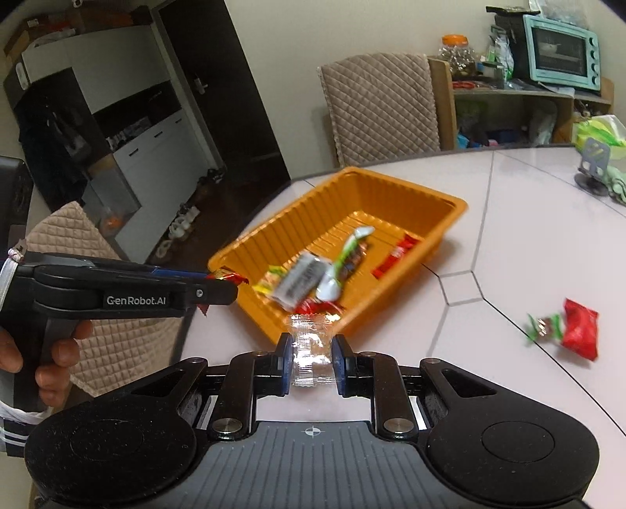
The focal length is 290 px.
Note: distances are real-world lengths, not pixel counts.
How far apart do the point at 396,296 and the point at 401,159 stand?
37.7cm

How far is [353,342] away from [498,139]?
4.034 feet

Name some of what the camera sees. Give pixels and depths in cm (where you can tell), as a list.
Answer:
- orange ribbed tray [274,235]: 40.5 cm
- clear-wrapped snack [310,348]

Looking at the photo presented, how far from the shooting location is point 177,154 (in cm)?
235.2

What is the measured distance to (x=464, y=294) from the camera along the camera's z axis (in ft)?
0.992

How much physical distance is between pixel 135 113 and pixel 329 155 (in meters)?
1.859

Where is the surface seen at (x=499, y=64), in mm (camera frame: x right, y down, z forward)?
(680, -748, 695)

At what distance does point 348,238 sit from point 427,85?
89.4 centimetres

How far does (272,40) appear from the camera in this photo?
3.249 feet

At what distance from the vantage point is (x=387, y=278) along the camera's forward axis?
0.871 ft

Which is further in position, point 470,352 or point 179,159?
point 179,159

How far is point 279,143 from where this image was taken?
4.496ft

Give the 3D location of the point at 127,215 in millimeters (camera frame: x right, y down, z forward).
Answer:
(-1359, -407, 1832)

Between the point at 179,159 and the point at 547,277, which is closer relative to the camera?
the point at 547,277

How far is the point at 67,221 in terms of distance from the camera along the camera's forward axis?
60.3 centimetres

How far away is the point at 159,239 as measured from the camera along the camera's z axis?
6.925 feet

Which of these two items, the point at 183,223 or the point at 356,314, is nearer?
the point at 356,314

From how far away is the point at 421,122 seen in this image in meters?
0.990
